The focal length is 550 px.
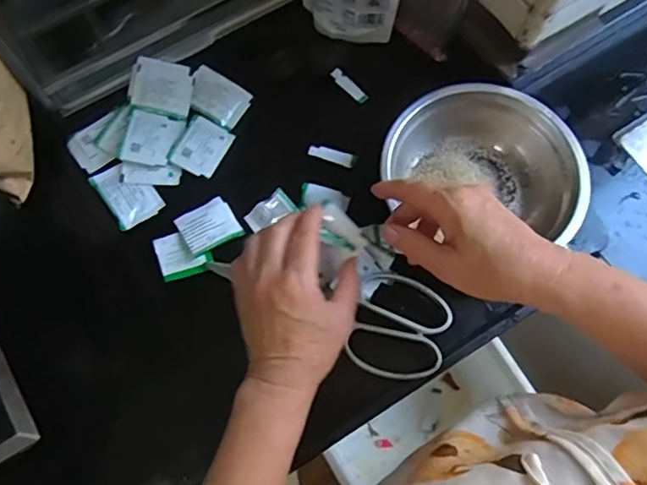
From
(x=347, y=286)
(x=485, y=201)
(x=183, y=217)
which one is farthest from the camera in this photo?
(x=183, y=217)

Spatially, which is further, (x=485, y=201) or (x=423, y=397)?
(x=423, y=397)

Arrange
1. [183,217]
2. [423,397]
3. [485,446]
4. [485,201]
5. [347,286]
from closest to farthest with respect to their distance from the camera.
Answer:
[485,446]
[485,201]
[347,286]
[183,217]
[423,397]

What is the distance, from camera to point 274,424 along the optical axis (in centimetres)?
38.3

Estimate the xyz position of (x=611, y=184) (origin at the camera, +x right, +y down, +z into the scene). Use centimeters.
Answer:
(28.8, -5.8, 56.8)

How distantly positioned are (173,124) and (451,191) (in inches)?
12.44

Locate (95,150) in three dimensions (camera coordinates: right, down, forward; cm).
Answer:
(-23.3, -9.4, 55.4)

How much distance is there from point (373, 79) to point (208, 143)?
0.650 ft

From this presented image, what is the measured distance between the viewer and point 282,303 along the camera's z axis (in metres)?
0.394

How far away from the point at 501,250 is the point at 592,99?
32.7 cm

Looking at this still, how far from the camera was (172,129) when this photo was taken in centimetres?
56.6

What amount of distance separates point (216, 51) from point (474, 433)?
0.453 meters

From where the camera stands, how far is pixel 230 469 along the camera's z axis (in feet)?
1.234

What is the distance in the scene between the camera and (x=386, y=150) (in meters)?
0.517

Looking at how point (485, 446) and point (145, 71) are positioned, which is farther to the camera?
point (145, 71)

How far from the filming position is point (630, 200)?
1.847 ft

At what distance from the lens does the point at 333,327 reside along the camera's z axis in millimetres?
404

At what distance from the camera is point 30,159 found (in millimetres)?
521

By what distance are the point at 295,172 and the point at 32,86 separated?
0.276m

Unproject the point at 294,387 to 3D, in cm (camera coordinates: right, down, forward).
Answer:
(-2.1, 10.3, 39.1)

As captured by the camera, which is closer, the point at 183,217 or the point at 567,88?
the point at 183,217

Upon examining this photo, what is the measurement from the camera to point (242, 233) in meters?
0.537

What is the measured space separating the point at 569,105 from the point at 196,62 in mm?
398
